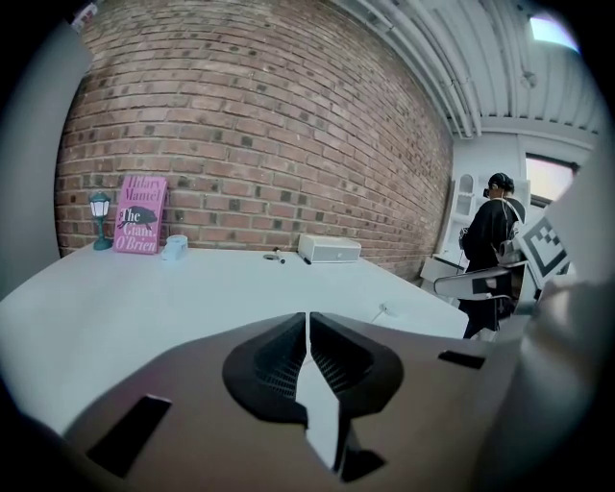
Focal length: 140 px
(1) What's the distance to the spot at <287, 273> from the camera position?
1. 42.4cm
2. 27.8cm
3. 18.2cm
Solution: 1. 42.4cm
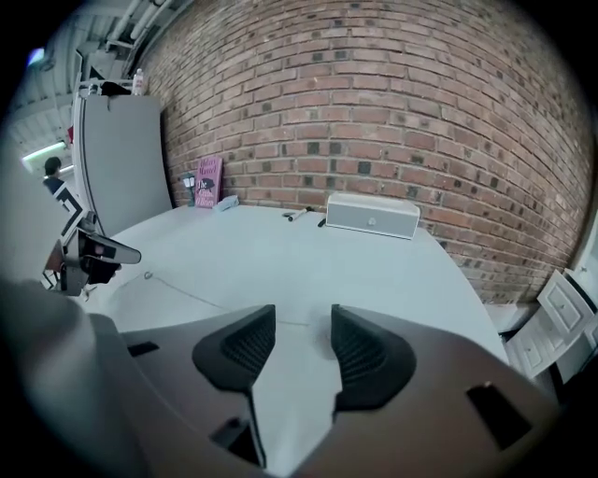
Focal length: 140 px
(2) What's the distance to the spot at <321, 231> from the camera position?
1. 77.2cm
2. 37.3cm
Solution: 2. 37.3cm
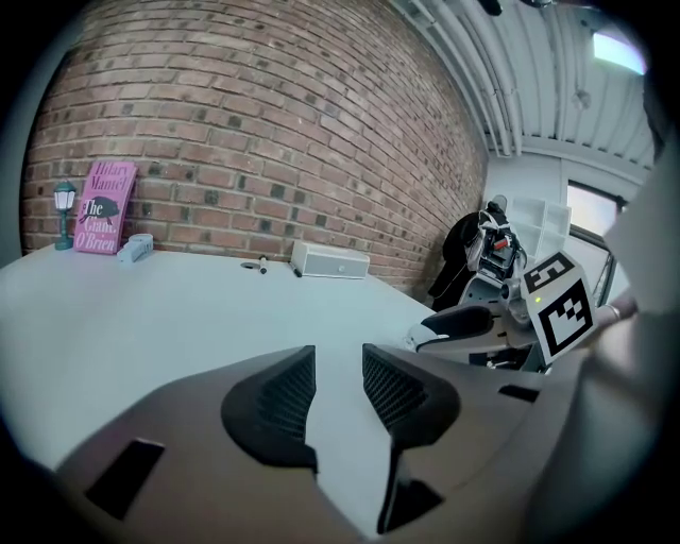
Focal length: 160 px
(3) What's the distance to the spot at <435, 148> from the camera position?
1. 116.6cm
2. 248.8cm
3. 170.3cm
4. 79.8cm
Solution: 4. 79.8cm
